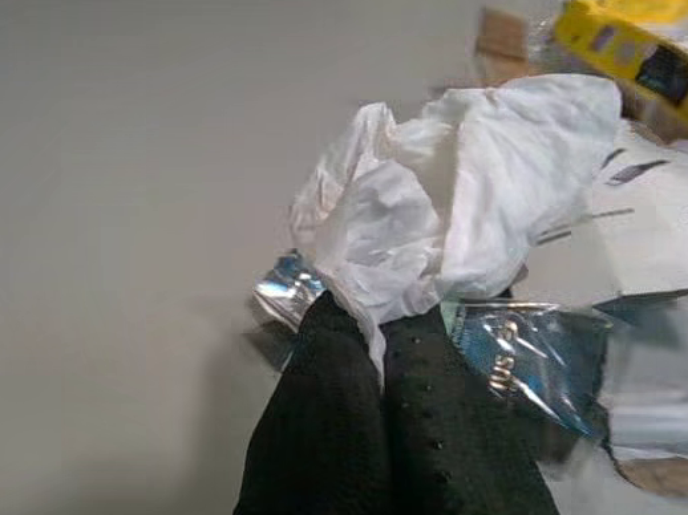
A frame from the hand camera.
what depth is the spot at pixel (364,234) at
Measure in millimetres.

roughly 89 millimetres

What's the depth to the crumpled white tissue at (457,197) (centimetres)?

roughly 9.7 centimetres

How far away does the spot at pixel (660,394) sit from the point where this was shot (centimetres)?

roughly 19.0 centimetres

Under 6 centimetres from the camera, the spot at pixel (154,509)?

no

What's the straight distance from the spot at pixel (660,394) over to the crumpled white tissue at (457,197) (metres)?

roughly 0.142 metres

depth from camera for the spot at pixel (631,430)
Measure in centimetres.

roughly 18.0 centimetres

